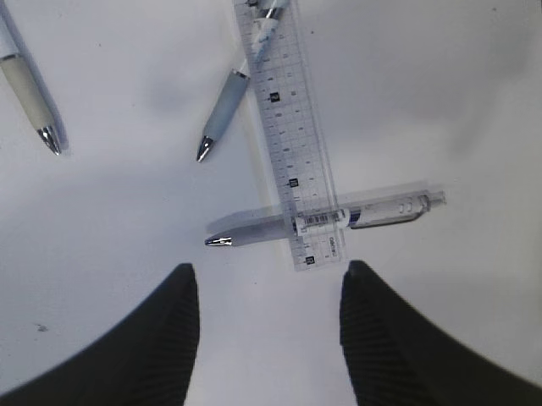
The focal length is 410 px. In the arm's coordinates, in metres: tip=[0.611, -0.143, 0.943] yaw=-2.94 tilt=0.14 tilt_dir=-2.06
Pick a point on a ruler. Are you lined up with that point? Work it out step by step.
Ruler: pixel (292, 144)
Spot straight below the gripper: (244, 159)
Gap right in the image ~ 0.028 m
Gap up in the image ~ 0.011 m
Image right, in the arm's axes = (cos(yaw), sin(yaw)) = (cos(-2.94), sin(-2.94)) = (-0.980, -0.200)
Image up, in the arm's axes = (-sin(yaw), cos(yaw)) = (0.200, -0.980)
Move = gap right * image right + gap up * image up = 0.028 * (-0.980, -0.200) + 0.011 * (0.200, -0.980) = (-0.025, -0.016) m
New position = tip + move = (0.611, -0.143) + (-0.025, -0.016) = (0.586, -0.159) m
Distance to move = sqrt((-0.025)**2 + (-0.016)**2) = 0.030 m
Lined up (within 0.02 m)? 0.030 >= 0.02, so no
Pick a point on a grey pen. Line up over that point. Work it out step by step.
Grey pen: pixel (253, 230)
Spot straight below the gripper: (244, 159)
Gap right in the image ~ 0.004 m
Gap up in the image ~ -0.042 m
Image right, in the arm's axes = (cos(yaw), sin(yaw)) = (cos(-2.94), sin(-2.94)) = (-0.980, -0.200)
Image up, in the arm's axes = (-sin(yaw), cos(yaw)) = (0.200, -0.980)
Move = gap right * image right + gap up * image up = 0.004 * (-0.980, -0.200) + (-0.042) * (0.200, -0.980) = (-0.012, 0.040) m
New position = tip + move = (0.611, -0.143) + (-0.012, 0.040) = (0.599, -0.103) m
Distance to move = sqrt((-0.012)**2 + 0.040**2) = 0.042 m
Lined up before moving (within 0.02 m)? 0.042 >= 0.02, so no
